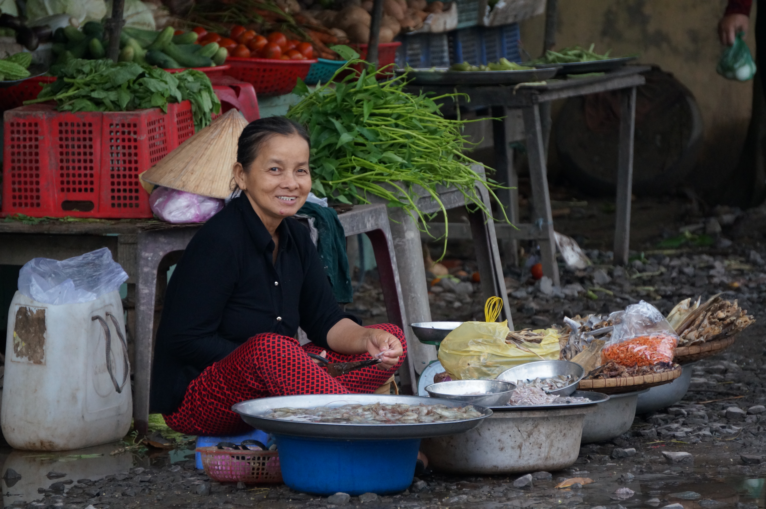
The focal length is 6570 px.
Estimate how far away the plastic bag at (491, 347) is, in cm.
1492.0
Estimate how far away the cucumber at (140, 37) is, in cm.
1542.0
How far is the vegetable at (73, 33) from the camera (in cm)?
1790.0
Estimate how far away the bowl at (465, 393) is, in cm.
1410.0
